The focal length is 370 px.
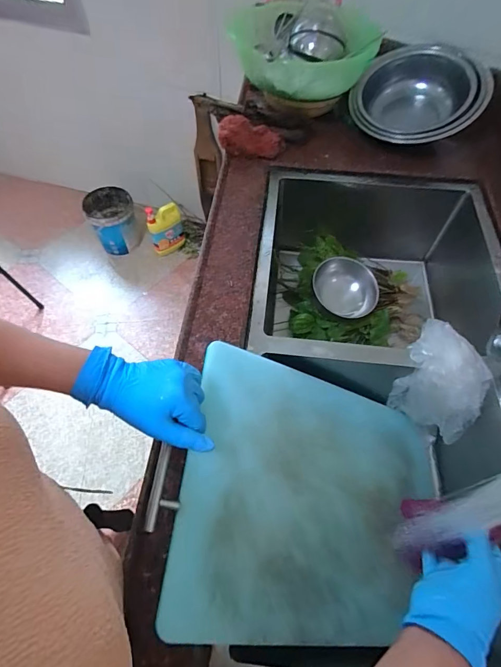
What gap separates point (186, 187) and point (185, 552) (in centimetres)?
195.4

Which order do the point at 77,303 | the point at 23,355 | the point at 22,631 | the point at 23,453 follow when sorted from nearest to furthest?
the point at 22,631
the point at 23,453
the point at 23,355
the point at 77,303

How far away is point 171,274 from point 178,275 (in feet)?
0.12

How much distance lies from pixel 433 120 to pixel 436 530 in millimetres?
767

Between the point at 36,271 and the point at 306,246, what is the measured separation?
1.36 m

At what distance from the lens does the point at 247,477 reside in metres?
0.44

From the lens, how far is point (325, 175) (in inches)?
29.87

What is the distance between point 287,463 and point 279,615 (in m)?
0.16

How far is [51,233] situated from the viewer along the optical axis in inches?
78.06

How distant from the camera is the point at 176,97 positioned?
152.7 centimetres

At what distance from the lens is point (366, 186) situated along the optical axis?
0.76 meters

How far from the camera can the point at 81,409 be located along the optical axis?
1.31 metres

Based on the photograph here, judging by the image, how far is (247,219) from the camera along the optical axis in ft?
2.23

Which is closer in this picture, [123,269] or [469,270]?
[469,270]

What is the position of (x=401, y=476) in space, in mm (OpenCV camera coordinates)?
(230, 218, 567)

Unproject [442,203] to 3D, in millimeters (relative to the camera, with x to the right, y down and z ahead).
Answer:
(394, -268, 765)

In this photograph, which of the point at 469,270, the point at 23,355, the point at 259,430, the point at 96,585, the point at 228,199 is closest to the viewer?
the point at 96,585

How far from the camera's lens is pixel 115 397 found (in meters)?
0.37

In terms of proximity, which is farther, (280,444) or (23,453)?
(280,444)

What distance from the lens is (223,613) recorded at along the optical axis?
359 mm

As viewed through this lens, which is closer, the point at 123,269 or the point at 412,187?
the point at 412,187

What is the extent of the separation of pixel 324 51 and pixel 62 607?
3.133ft

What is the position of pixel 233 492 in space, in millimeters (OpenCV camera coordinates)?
(-19, 182, 424)
